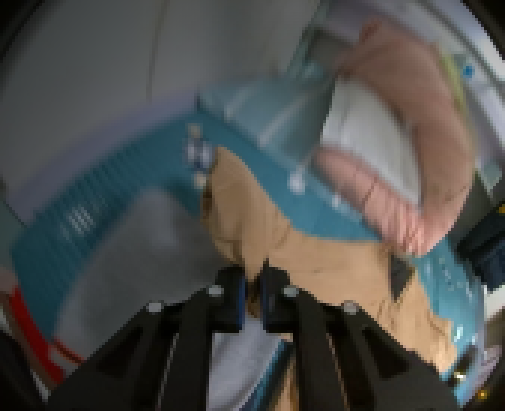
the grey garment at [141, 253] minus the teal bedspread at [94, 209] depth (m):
-0.041
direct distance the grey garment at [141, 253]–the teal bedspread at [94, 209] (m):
0.131
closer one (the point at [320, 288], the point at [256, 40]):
point at [320, 288]
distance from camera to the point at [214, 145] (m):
0.385
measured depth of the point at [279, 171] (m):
0.426
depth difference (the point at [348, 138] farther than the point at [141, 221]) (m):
0.166
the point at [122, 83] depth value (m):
0.231
